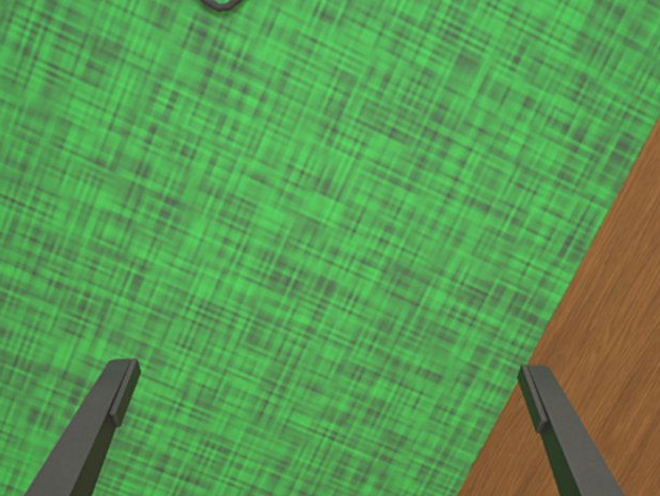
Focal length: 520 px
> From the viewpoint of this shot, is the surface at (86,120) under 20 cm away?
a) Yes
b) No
b
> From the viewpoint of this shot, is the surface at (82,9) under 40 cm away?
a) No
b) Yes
b
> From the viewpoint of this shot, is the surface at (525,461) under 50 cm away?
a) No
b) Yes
a
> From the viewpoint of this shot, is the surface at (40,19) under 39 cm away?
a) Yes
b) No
a
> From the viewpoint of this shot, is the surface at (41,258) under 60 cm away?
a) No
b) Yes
b
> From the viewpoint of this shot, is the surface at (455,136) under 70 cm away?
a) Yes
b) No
a
